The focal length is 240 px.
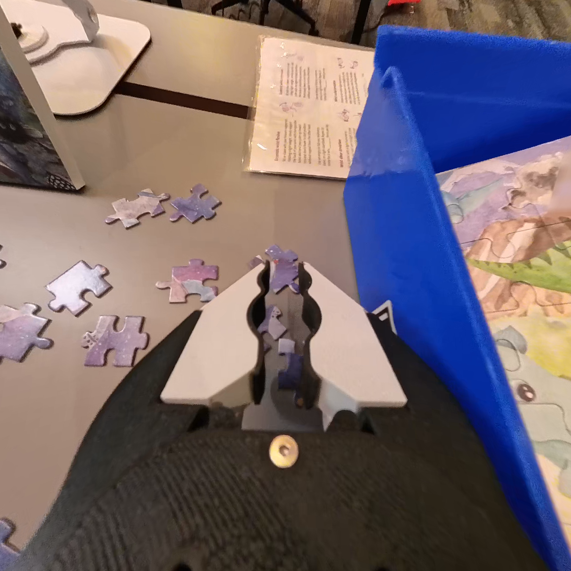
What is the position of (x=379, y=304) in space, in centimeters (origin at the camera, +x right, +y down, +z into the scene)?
(5.3, 1.1, 13.6)

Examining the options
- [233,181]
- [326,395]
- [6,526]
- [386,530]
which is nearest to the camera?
[386,530]

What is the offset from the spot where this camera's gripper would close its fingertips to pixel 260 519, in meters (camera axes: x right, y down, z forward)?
(-0.004, 0.055, -0.112)

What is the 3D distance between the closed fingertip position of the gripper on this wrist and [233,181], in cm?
10.2

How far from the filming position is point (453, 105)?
0.15m

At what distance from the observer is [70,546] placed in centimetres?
3.8

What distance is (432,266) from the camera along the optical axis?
8.3cm

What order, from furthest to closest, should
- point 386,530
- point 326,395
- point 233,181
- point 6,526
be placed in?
point 233,181 → point 6,526 → point 326,395 → point 386,530

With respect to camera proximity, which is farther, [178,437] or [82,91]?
[82,91]

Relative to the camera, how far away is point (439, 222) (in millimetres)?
77

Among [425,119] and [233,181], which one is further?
[233,181]

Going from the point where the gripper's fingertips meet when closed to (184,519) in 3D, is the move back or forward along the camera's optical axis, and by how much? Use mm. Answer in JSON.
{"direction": "back", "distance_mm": 112}

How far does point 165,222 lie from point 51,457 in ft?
0.51

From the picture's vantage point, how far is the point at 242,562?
37 millimetres

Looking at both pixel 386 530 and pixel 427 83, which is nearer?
pixel 386 530

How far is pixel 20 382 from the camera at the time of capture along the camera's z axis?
0.450ft

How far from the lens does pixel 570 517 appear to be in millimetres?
103

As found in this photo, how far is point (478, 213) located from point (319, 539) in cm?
19.1

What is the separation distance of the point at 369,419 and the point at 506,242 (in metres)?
0.15

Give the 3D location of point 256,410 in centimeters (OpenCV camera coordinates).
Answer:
(-1.7, 7.4, 14.2)

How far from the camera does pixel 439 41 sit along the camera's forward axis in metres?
0.12

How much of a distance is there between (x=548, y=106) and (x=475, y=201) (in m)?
0.07

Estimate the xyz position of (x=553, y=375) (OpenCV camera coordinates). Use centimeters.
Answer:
(13.2, 4.5, 11.8)

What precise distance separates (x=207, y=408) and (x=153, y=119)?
10.67 inches

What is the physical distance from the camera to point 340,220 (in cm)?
20.0

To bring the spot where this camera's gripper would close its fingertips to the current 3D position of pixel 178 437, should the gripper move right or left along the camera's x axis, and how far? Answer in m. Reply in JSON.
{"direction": "left", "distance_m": 0.025}

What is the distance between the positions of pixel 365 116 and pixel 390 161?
5.5 centimetres
